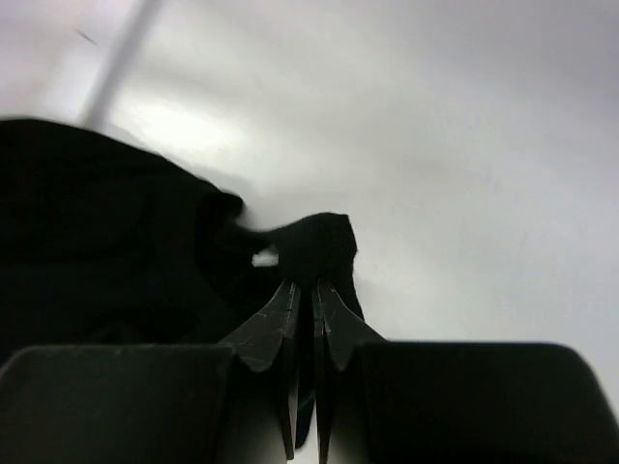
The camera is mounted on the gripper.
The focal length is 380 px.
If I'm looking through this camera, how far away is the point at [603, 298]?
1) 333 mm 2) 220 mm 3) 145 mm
1
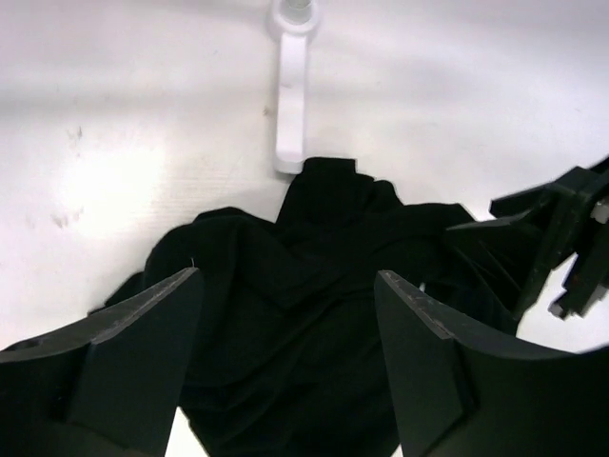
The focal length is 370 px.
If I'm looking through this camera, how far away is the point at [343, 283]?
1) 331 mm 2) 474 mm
1
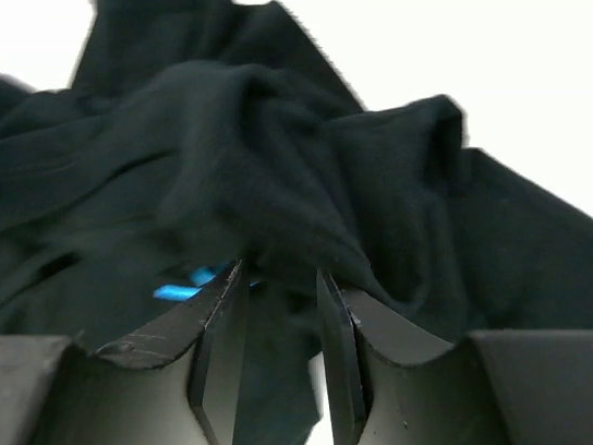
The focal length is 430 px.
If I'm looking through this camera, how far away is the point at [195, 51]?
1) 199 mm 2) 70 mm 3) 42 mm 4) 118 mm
1
